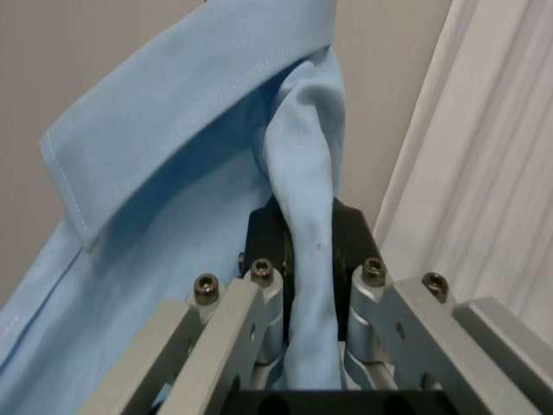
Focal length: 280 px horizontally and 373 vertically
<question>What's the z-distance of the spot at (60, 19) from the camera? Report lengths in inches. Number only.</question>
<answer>15.0</answer>
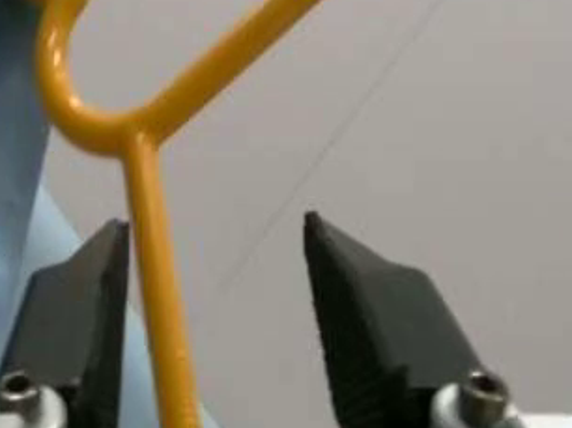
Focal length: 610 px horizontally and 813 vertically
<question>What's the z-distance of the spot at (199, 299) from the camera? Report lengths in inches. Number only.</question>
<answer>26.4</answer>
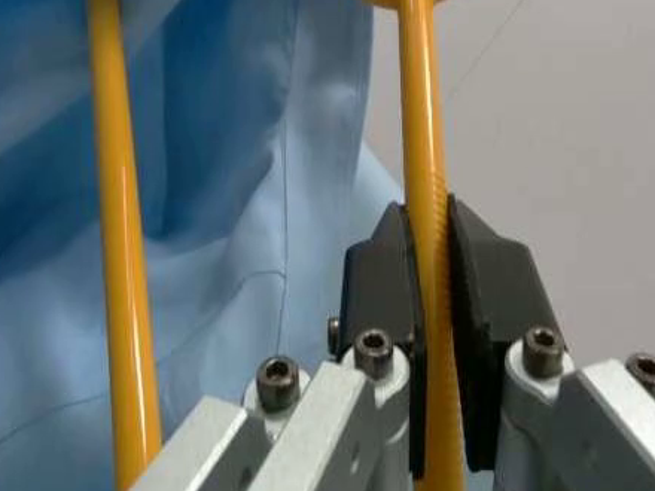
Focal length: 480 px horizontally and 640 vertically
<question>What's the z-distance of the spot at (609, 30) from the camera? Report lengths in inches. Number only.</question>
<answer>21.9</answer>
